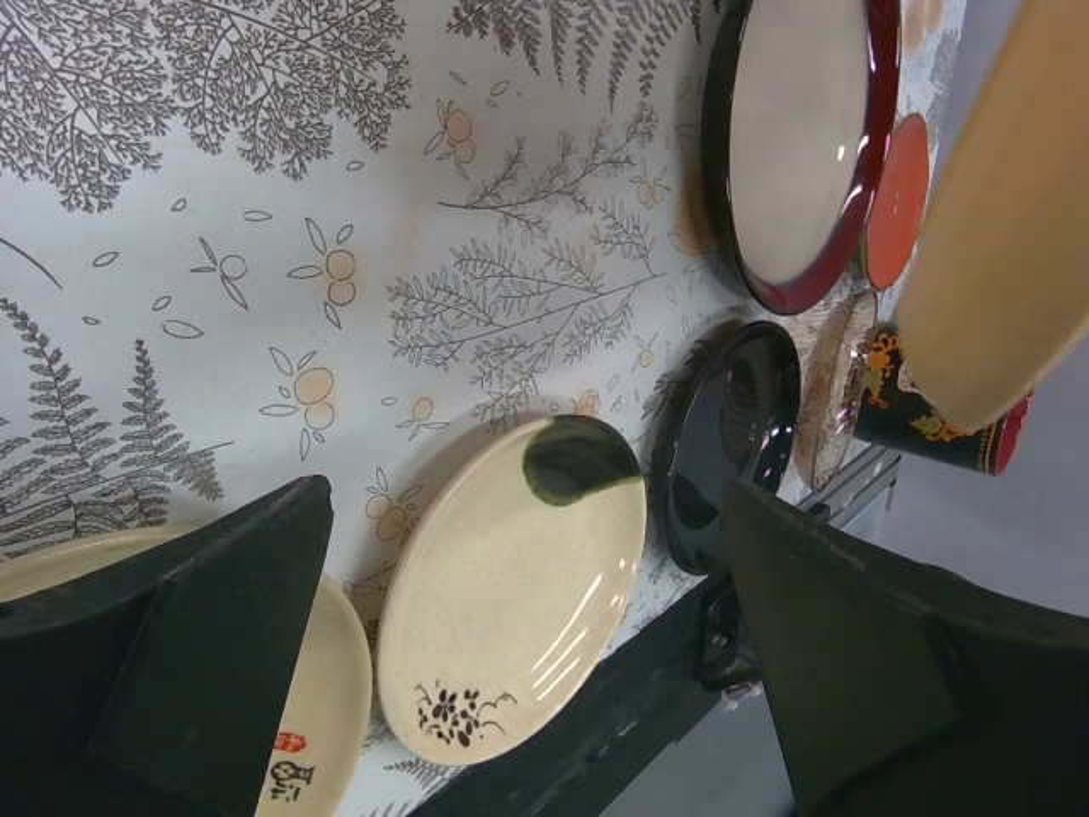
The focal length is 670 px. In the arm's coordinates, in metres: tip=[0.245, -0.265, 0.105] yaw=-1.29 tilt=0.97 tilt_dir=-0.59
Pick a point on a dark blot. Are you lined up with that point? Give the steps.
Dark blot: pixel (575, 458)
Spot straight below the gripper: (320, 415)
Error right in the picture ≈ 0.108 m
Error up in the picture ≈ -0.041 m
Picture right, in the arm's axes = (cos(yaw), sin(yaw)) = (cos(-1.29), sin(-1.29)) = (0.277, -0.961)
Picture up, in the arm's axes = (-sin(yaw), cos(yaw)) = (0.961, 0.277)
Move = error right × picture right + error up × picture up = 0.108 × (0.277, -0.961) + (-0.041) × (0.961, 0.277) = (-0.009, -0.115) m
Target = tip + move = (0.245, -0.265) + (-0.009, -0.115) = (0.236, -0.380) m
Distance to move = √((-0.009)² + (-0.115)²) = 0.115 m
Lined up (within 0.02 m)? 0.115 ≥ 0.02, so no
